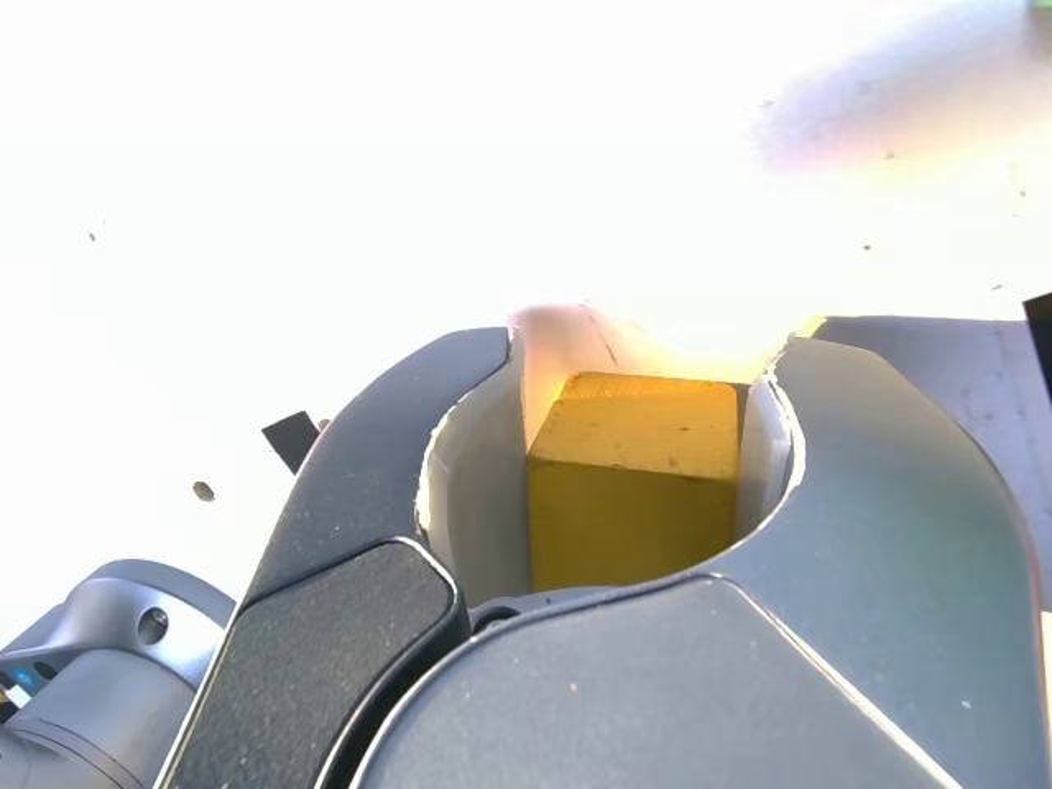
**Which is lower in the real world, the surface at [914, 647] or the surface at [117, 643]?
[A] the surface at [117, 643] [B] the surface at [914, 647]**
A

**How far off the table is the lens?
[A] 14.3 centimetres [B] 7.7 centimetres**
A

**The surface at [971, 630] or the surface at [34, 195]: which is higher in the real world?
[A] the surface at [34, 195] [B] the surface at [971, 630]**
B

